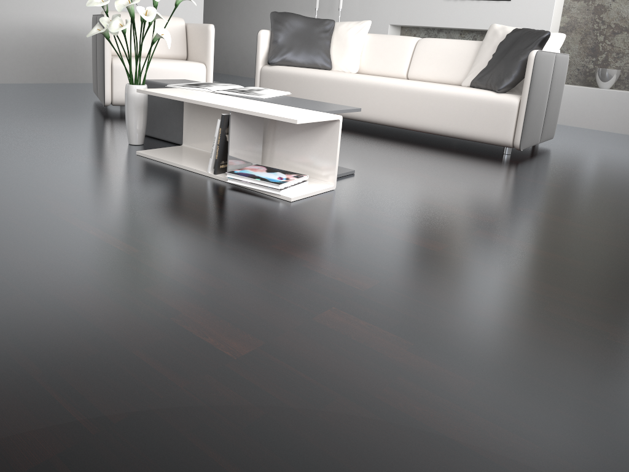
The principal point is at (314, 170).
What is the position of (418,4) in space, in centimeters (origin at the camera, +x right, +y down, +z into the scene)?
(119, -190, 618)

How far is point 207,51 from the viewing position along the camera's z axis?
3.91 metres

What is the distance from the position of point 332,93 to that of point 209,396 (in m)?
3.32

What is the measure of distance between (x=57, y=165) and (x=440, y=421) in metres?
1.96

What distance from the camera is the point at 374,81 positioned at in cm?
386

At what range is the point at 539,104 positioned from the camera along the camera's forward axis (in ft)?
11.3

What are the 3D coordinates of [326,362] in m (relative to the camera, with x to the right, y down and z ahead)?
(0.02, 0.37, 1.04)

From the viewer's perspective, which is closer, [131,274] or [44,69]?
[131,274]

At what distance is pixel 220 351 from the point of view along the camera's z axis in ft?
3.44

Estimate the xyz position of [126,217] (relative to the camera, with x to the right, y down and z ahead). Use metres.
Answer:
(-0.60, 0.15, 1.74)

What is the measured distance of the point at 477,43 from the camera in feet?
13.3

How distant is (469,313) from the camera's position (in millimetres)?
1293

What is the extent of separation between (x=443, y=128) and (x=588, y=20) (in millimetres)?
2837

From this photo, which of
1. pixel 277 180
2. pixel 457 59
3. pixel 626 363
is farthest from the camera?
pixel 457 59

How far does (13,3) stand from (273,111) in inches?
152

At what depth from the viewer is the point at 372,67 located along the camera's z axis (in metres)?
4.48

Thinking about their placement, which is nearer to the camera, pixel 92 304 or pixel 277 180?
pixel 92 304

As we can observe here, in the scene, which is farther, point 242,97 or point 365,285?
point 242,97

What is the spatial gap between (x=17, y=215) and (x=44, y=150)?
3.14 feet

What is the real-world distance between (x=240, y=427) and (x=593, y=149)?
3.82 meters

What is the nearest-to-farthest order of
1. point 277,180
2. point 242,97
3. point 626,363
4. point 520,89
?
point 626,363 < point 277,180 < point 242,97 < point 520,89

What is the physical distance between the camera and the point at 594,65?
17.6 ft

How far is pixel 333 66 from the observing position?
455 cm
